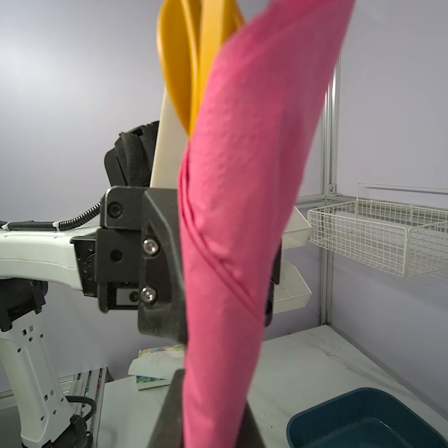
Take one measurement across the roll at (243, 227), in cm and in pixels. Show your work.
Real size: about 2.3 cm
Edges: (179, 210), (281, 238)
Size in pixels = sqrt((281 - 179)^2 + (238 - 210)^2) = 106 px
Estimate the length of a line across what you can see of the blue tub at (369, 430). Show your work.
Real size: about 25.2 cm
Edges: (286, 430), (436, 430)
Size in pixels = 436 - 286 = 150 px
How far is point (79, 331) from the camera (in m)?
0.749
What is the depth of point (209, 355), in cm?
5.5
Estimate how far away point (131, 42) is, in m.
0.639
